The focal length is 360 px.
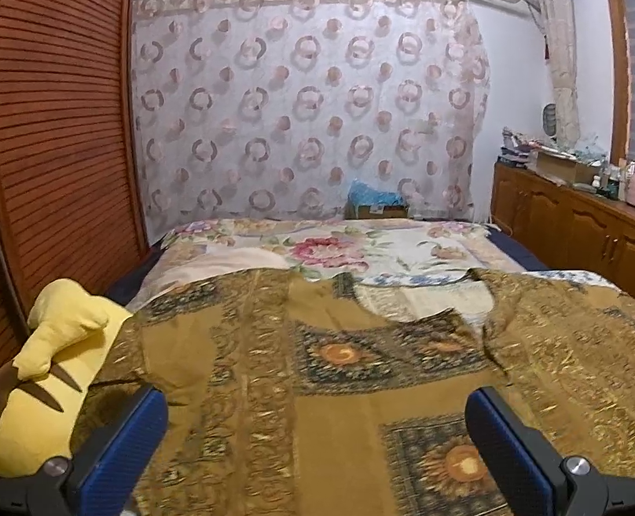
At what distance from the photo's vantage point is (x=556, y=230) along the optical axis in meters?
1.62

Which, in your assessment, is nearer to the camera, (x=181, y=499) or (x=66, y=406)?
(x=181, y=499)

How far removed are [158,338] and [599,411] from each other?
402 millimetres

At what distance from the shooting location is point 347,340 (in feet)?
1.08

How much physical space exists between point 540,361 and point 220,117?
81.07 inches

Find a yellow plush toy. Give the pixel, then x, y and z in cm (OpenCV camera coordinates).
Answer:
(32, 412), at (-36.4, 18.5, 31.2)

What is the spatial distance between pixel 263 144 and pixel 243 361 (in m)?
1.94

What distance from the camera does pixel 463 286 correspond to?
0.44 meters

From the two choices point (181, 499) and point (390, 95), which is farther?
point (390, 95)

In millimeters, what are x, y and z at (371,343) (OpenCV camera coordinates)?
(52, 80, 328)

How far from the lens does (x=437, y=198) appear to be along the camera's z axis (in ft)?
7.30

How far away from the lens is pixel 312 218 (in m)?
2.25

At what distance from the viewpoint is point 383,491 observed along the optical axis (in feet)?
0.60

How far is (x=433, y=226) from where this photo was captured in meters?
1.54

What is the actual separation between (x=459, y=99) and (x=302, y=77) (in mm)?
979

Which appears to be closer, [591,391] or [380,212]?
[591,391]

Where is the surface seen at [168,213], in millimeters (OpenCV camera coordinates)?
(-942, -295, 2126)

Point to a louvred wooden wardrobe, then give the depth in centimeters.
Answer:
(49,134), 63.8 centimeters

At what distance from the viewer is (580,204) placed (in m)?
1.42
